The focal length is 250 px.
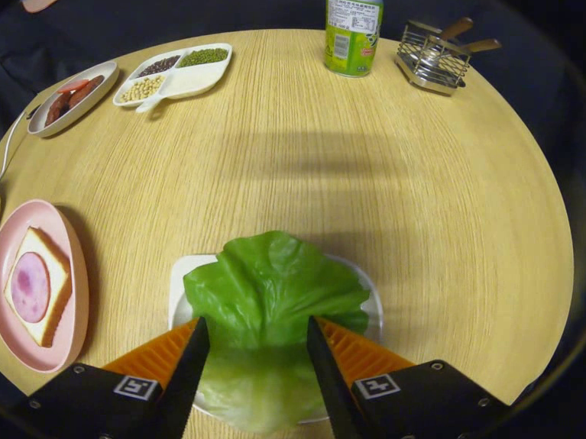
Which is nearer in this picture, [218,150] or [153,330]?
[153,330]

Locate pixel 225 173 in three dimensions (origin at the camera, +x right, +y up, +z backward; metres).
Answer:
(-0.057, 0.046, -0.208)

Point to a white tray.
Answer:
(179, 282)

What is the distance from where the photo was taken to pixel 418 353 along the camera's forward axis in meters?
0.14

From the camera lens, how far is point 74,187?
20.6 centimetres

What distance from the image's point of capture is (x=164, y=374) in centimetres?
7.4

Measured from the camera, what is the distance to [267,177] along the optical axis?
20.6 centimetres

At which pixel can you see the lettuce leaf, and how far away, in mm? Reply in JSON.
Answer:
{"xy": [268, 297], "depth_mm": 138}

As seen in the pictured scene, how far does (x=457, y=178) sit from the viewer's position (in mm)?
207

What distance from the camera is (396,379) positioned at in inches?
2.67

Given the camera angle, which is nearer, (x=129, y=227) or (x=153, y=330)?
(x=153, y=330)

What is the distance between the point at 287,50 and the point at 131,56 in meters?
0.36

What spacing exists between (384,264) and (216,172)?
0.16m

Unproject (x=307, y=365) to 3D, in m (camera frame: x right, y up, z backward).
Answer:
(0.012, -0.098, -0.125)

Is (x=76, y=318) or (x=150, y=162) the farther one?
(x=150, y=162)

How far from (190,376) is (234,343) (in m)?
0.04

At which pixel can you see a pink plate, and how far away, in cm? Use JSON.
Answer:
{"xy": [66, 336], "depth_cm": 13.0}

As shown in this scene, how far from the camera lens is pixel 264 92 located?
0.25 meters

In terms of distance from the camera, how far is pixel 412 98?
0.824 ft

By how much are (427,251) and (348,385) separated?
141mm
